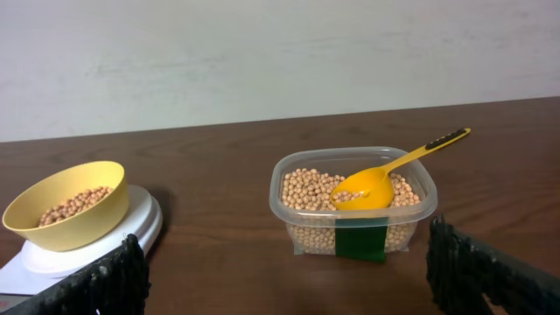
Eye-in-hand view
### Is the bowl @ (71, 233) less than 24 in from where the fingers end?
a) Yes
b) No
a

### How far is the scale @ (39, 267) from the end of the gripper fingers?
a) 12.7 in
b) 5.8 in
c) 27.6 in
a

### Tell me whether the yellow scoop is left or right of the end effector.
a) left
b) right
b

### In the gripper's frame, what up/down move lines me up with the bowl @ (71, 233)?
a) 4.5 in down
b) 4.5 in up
a

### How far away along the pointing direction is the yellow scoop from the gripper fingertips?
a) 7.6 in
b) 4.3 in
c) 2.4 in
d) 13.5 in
a

